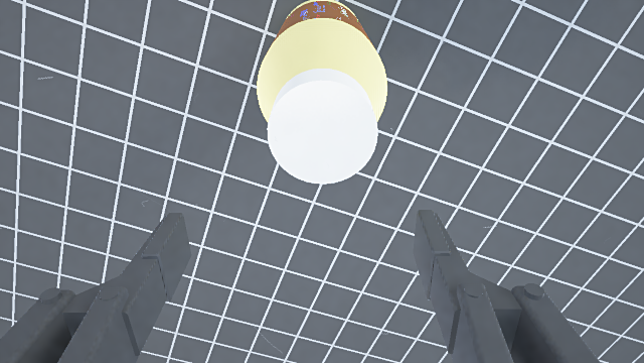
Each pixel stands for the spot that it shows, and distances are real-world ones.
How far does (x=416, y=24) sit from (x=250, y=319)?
0.245 metres

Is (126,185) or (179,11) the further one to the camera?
(126,185)

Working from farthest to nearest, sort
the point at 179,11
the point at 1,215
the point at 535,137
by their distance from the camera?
the point at 1,215
the point at 535,137
the point at 179,11

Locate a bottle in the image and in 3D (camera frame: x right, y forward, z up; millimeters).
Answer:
[322,102], at (0, 109, 21)

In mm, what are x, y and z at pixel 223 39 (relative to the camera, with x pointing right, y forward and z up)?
(-54, 231, 78)

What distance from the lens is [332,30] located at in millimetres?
136

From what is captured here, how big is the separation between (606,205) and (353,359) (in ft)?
0.736

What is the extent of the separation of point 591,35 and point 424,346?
0.832 feet

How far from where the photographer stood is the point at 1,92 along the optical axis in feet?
0.802

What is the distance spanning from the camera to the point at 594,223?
0.289 meters

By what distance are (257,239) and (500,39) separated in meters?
0.198

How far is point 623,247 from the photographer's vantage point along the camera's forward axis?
29.9cm

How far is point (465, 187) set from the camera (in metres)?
0.275

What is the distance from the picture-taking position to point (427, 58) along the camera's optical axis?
23.6cm

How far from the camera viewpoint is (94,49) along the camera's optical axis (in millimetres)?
233

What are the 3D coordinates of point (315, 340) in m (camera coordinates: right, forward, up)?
(-0.005, 0.343, -0.130)

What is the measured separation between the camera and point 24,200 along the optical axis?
27.9cm

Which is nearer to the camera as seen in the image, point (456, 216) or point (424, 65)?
point (424, 65)
